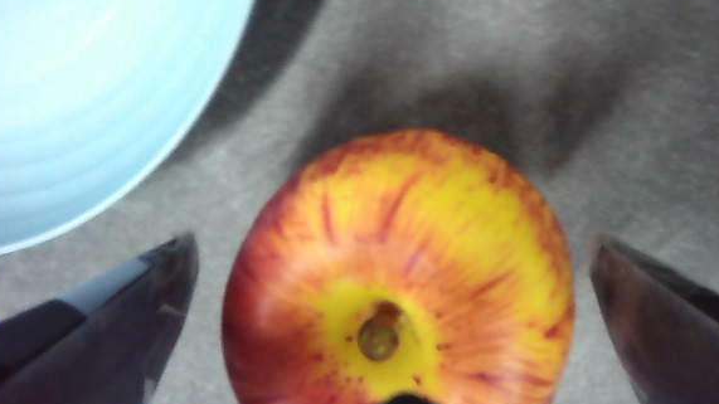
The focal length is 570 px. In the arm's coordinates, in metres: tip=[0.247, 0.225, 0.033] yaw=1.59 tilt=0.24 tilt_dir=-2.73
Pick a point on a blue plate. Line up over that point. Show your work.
Blue plate: pixel (100, 15)
Spot straight below the gripper: (397, 248)
Error right in the picture ≈ -0.081 m
Error up in the picture ≈ 0.055 m
Picture right, in the arm's axes = (cos(yaw), sin(yaw)) = (cos(1.59), sin(1.59)) = (-0.019, 1.000)
Picture up, in the arm's axes = (-sin(yaw), cos(yaw)) = (-1.000, -0.019)
Move = error right · picture right + error up · picture up = -0.081 · (-0.019, 1.000) + 0.055 · (-1.000, -0.019) = (-0.053, -0.082) m
Target = tip + move = (0.247, 0.225) + (-0.053, -0.082) = (0.194, 0.143) m
Distance to move = √((-0.053)² + (-0.082)²) = 0.098 m
Lined up to begin with (within 0.02 m)? 0.098 ≥ 0.02, so no
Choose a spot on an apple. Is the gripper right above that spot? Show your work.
Apple: pixel (401, 280)
Spot straight below the gripper: (397, 248)
Error right in the picture ≈ 0.004 m
Error up in the picture ≈ 0.008 m (as if seen from straight overhead; perspective puts the point's pixel below the landing spot)
Picture right, in the arm's axes = (cos(yaw), sin(yaw)) = (cos(1.59), sin(1.59)) = (-0.019, 1.000)
Picture up, in the arm's axes = (-sin(yaw), cos(yaw)) = (-1.000, -0.019)
Move = error right · picture right + error up · picture up = 0.004 · (-0.019, 1.000) + 0.008 · (-1.000, -0.019) = (-0.008, 0.004) m
Target = tip + move = (0.247, 0.225) + (-0.008, 0.004) = (0.239, 0.229) m
Distance to move = √((-0.008)² + 0.004²) = 0.009 m
Lined up (within 0.02 m)? 0.009 < 0.02, so yes
